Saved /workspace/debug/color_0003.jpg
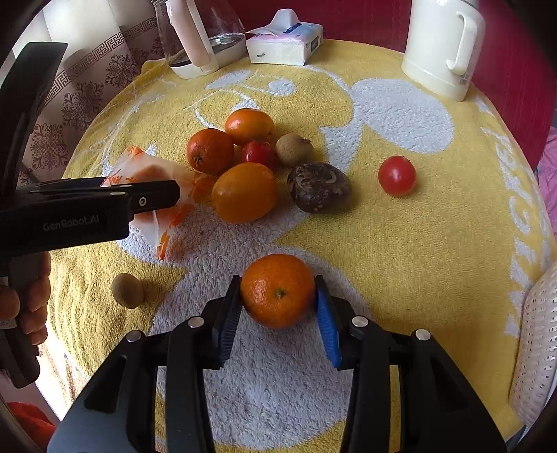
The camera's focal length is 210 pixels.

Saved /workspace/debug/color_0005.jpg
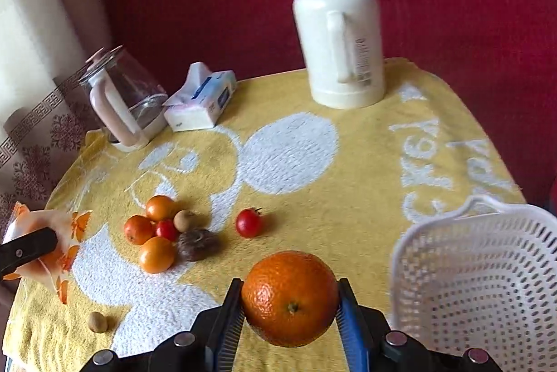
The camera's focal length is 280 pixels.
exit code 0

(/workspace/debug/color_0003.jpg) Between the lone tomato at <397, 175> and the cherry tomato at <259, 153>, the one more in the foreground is the lone tomato.
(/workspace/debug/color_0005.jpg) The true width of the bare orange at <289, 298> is 0.038 metres.
